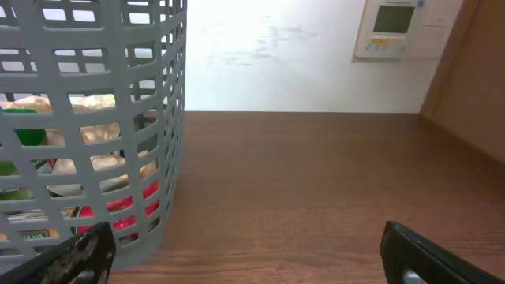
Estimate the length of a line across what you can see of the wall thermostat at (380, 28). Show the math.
Real size ≈ 12.7 cm
Endpoints: (360, 28), (417, 28)
Size in the image = 417 - 360 = 57 px
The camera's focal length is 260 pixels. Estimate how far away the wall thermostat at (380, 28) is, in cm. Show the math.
Depth = focal length × real size / size in the image = 260 × 12.7 / 57 = 57.9 cm
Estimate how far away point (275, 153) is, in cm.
46.4
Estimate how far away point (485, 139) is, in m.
0.517
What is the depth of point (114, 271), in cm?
8.6
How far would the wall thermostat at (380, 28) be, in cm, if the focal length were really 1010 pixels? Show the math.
Depth = focal length × real size / size in the image = 1010 × 12.7 / 57 = 225.0 cm
